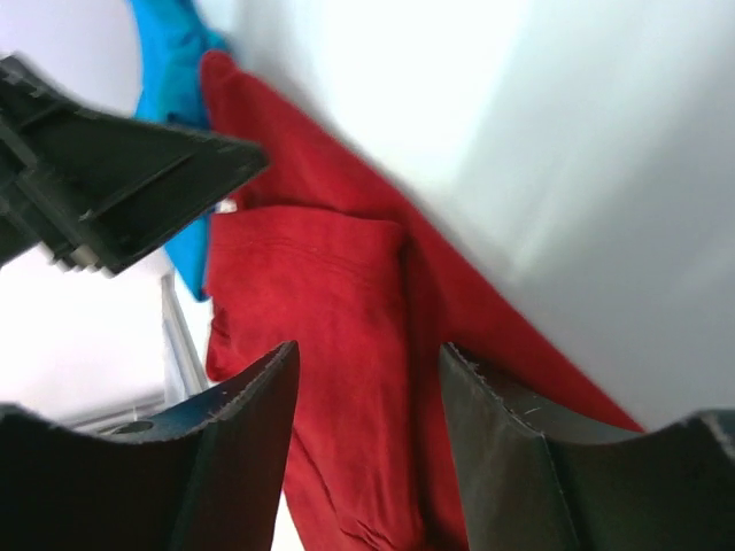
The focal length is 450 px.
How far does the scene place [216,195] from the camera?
0.205 meters

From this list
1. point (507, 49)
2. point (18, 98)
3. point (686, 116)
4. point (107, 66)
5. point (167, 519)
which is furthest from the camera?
point (107, 66)

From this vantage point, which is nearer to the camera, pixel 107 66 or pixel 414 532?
pixel 414 532

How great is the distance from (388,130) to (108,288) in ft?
1.953

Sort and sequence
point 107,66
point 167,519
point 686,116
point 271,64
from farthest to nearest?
point 107,66 → point 271,64 → point 686,116 → point 167,519

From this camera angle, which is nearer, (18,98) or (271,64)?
(18,98)

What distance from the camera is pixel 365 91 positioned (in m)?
0.193

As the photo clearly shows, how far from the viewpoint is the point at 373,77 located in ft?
0.613

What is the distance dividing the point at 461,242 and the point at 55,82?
0.492 meters

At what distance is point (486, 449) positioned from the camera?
10.7cm

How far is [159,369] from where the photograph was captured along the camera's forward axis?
2.557ft

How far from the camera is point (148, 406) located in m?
0.800

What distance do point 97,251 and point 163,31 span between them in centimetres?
21.9

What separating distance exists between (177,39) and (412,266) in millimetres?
268

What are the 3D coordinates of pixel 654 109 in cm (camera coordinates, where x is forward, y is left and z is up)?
(10.1, -6.5, 4.1)

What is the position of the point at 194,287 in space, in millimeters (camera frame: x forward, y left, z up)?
(386, 156, -3)

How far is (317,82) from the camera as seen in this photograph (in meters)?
0.227

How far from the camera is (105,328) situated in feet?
2.203

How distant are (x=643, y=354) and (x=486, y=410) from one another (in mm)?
43

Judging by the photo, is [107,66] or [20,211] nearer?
[20,211]

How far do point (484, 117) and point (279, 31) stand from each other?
0.561 feet

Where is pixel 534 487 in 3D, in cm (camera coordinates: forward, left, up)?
(8.0, -2.9, -3.7)

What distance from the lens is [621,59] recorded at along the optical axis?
0.346 feet
